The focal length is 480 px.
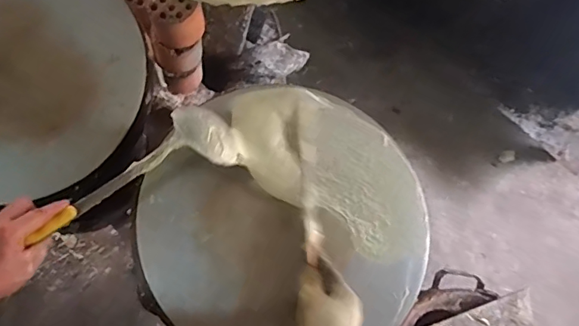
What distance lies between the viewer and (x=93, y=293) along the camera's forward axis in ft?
4.311

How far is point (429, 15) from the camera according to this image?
1453 millimetres

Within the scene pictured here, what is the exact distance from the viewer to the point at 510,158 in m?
1.676

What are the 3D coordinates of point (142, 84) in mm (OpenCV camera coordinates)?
(-216, -113, 669)

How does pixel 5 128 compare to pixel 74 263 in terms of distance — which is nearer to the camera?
pixel 5 128

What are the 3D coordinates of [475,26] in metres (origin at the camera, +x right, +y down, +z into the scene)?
(0.507, -0.381, 1.460)

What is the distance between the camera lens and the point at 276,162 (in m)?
0.645

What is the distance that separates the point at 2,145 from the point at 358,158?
498 mm

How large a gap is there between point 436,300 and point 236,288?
54.7 cm

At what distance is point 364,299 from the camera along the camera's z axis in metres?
0.652

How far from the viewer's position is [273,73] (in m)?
1.096

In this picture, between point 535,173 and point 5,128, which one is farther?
point 535,173

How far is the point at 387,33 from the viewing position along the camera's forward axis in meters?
1.543

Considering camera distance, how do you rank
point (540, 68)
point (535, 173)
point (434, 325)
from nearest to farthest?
point (434, 325)
point (540, 68)
point (535, 173)

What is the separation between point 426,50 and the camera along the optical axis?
60.73 inches

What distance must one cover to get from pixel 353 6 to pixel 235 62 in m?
0.662

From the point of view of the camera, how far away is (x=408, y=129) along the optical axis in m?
1.682

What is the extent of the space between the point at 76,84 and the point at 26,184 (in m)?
0.162

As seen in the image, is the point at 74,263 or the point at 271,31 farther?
the point at 74,263

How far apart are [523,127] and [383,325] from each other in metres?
1.103

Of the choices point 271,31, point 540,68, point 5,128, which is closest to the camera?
point 5,128

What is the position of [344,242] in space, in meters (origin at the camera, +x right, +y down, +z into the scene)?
(0.069, 0.107, 0.659)

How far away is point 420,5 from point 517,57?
0.326 metres
